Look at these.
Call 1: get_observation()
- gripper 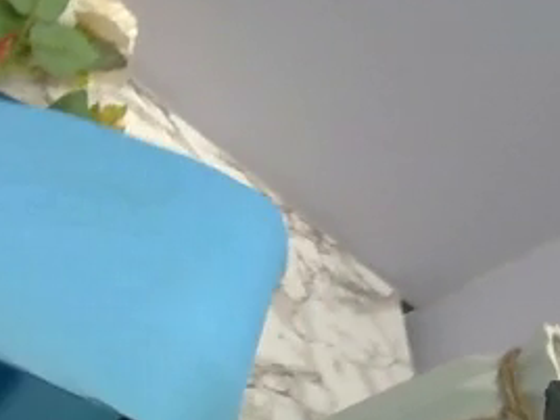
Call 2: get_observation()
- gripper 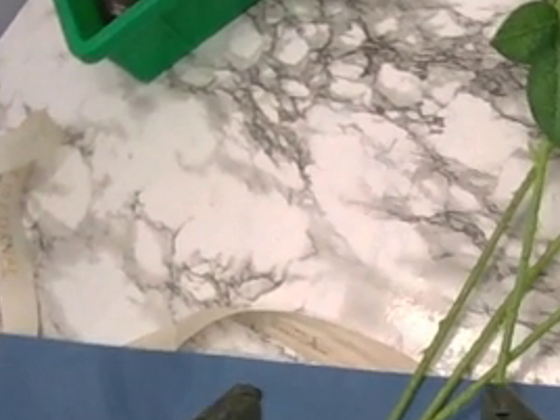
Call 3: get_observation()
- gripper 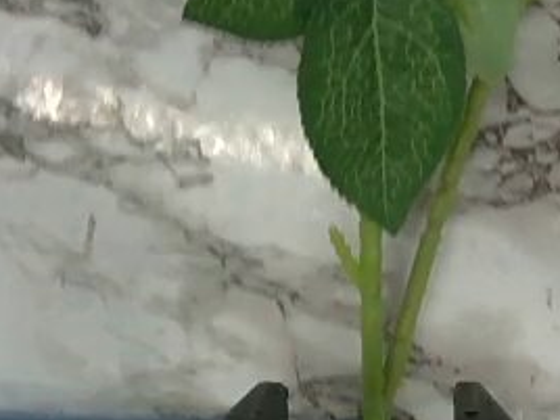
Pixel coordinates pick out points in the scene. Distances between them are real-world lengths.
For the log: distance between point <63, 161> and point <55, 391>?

55 millimetres.

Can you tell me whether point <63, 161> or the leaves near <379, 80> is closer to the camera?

The leaves near <379, 80>.

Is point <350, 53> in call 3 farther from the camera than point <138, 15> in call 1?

Nope.

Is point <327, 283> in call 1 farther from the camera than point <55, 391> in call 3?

Yep.

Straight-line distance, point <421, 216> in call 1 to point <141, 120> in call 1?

305 millimetres.

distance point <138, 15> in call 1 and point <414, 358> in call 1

476 millimetres.

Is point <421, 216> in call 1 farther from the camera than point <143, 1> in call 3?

Yep.

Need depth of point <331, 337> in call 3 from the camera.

192 millimetres.

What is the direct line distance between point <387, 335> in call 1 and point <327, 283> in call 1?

100 millimetres.

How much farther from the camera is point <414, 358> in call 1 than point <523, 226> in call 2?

471 millimetres.

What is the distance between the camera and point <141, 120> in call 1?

667 millimetres.

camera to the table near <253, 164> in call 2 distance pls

551 millimetres.

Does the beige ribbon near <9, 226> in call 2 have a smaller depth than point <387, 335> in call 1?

Yep.

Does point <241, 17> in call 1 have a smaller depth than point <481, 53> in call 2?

Nope.

